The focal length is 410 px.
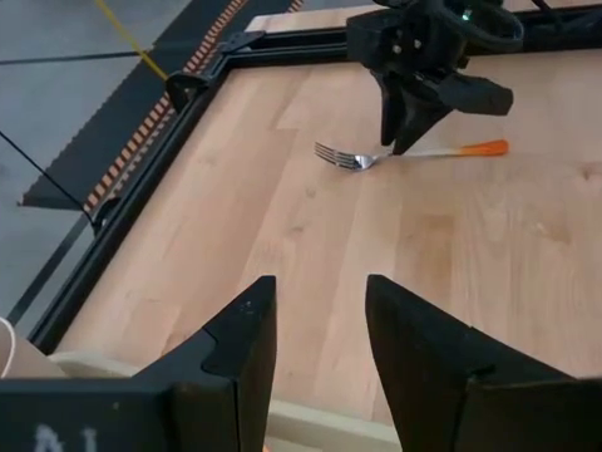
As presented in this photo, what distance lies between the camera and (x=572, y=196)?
1.234 feet

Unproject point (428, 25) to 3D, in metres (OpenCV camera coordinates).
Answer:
(0.104, -0.164, 0.336)

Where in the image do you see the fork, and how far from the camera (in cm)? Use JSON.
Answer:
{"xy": [432, 150], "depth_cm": 45.1}

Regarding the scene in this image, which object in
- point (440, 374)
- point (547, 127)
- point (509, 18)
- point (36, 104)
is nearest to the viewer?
point (440, 374)

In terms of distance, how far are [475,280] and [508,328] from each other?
46mm

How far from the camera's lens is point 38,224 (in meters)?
1.78

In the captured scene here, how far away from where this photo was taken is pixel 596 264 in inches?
13.02

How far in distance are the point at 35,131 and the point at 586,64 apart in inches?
106.10

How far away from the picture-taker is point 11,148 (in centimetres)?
226.7

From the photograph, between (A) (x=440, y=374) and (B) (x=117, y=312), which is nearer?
(A) (x=440, y=374)

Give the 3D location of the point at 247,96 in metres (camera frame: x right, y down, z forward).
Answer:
(-0.079, -0.191, 0.597)

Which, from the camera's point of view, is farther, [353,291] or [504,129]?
[504,129]

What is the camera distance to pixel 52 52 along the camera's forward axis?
10.200 ft

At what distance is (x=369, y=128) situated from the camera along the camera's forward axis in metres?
0.49

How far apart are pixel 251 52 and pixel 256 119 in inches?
6.27

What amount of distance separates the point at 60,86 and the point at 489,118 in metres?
3.00

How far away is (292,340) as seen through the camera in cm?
34.1

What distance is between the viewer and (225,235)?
0.43 meters
